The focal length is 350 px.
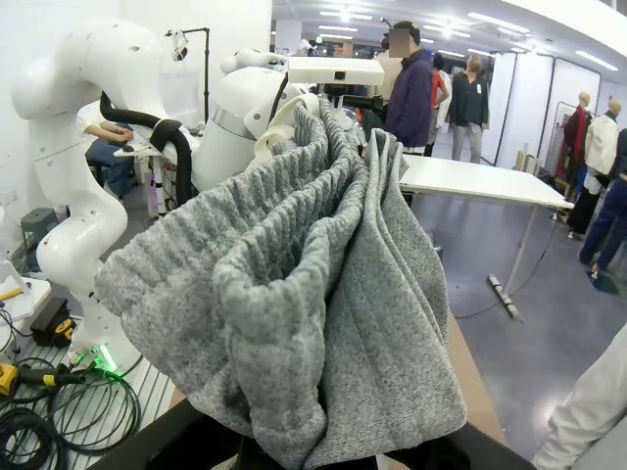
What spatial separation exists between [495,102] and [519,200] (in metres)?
4.566

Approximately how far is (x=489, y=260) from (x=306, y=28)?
5.502 m

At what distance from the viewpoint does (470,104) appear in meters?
3.719

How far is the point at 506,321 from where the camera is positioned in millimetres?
2017

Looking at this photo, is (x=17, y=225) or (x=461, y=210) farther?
(x=461, y=210)

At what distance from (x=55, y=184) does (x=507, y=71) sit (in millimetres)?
6167

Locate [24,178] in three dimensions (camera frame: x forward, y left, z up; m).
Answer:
(2.093, 2.282, 0.514)

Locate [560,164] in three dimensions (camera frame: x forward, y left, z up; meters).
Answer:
(3.411, -2.910, 0.945)

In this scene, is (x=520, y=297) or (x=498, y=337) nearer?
(x=498, y=337)

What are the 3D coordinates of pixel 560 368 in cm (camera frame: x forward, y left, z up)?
(163.7, -144.5, -73.1)

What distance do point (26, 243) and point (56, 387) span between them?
220.2cm

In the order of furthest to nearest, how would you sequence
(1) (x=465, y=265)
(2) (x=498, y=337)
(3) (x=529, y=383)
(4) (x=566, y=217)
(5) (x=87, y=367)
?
(4) (x=566, y=217)
(1) (x=465, y=265)
(2) (x=498, y=337)
(3) (x=529, y=383)
(5) (x=87, y=367)

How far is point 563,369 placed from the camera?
63.93 inches

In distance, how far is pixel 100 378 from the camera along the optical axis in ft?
2.267

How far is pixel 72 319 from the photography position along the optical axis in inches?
33.26

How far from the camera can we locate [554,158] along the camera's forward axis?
372.8 centimetres

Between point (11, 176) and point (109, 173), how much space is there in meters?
0.872

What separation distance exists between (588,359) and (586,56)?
486.4 cm

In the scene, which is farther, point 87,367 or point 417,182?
point 417,182

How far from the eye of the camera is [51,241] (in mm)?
528

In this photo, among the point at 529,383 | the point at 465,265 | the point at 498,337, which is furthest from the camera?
the point at 465,265

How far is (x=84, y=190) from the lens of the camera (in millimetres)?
601

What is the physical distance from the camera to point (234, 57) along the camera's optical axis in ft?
6.111
